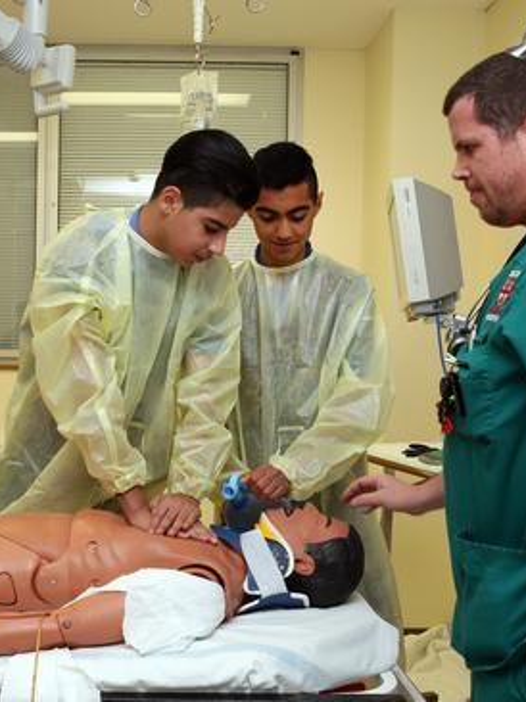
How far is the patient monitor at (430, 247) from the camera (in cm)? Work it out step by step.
Endpoints: (414, 177), (432, 315)
Actual span ~ 28.3 cm
Span in pixels = sqrt((432 - 414)**2 + (315 - 177)**2) = 139 px
Focal length ~ 830 px
Depth = focal length * actual span / span in pixels = 830 * 28.3 / 139 = 169.0 cm
